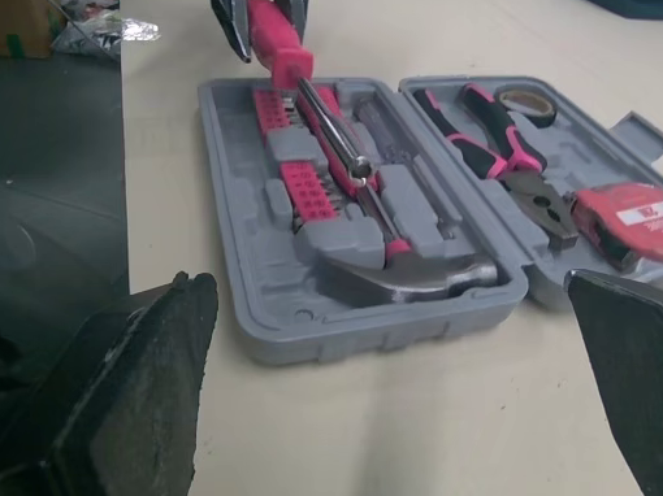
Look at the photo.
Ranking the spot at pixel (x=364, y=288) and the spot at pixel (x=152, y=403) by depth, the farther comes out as the spot at pixel (x=364, y=288).
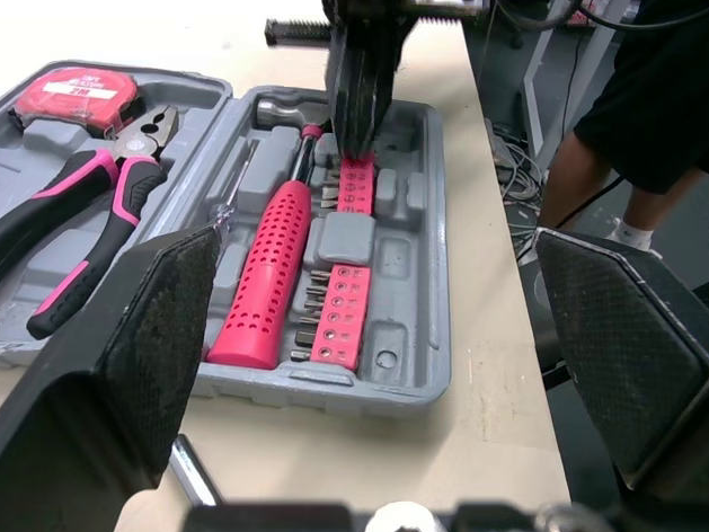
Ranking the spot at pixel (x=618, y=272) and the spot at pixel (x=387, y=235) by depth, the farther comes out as the spot at pixel (x=387, y=235).
